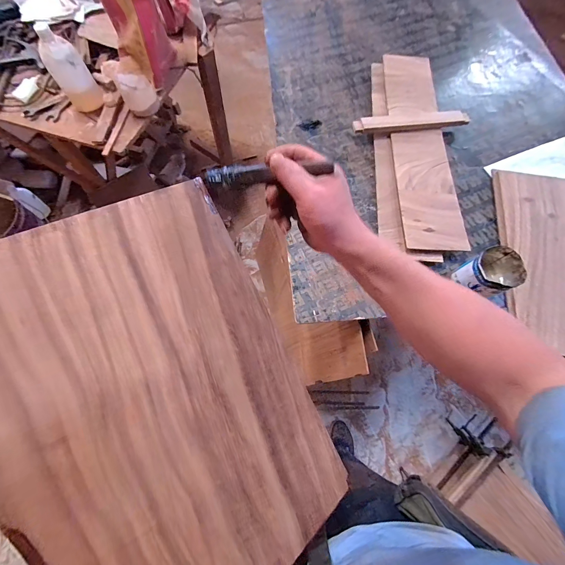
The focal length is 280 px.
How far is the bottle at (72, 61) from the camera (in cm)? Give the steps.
Edges: (36, 22), (96, 111)
Actual size ≈ 30.2 cm
Apparent size = √((96 − 36)² + (111 − 22)²) = 107 px
Depth = focal length × actual size / apparent size = 280 × 30.2 / 107 = 79.0 cm
